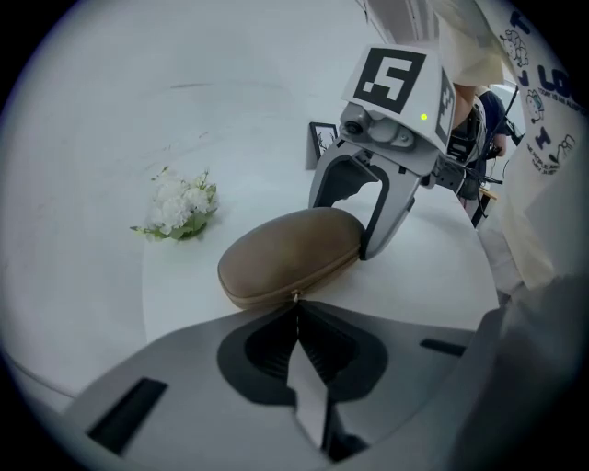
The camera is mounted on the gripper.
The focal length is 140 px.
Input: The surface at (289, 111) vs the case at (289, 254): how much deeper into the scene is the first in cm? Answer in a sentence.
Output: Depth difference is 27.9 centimeters.
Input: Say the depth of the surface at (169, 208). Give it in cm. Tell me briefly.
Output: Estimated at 15.6 centimeters.
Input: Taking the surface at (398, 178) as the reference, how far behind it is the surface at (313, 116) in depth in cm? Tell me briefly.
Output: 36.7 centimeters, approximately.
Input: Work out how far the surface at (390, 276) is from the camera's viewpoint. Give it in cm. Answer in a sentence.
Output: The surface at (390, 276) sits about 14.4 centimeters away.
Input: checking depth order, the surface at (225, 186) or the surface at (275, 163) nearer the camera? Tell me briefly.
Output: Closer: the surface at (225, 186)
